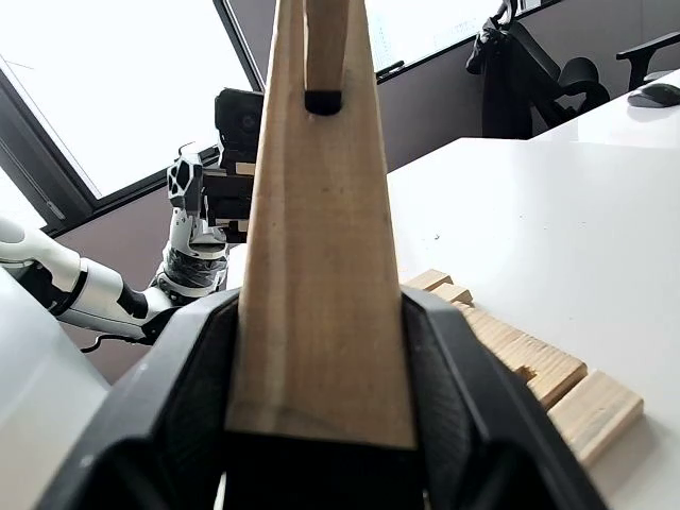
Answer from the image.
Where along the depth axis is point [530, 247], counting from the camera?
42.7cm
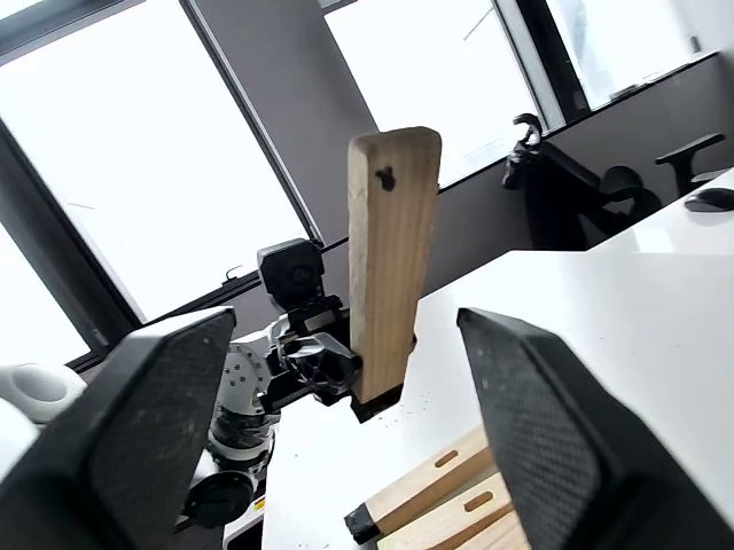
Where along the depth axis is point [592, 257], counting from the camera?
70.6cm
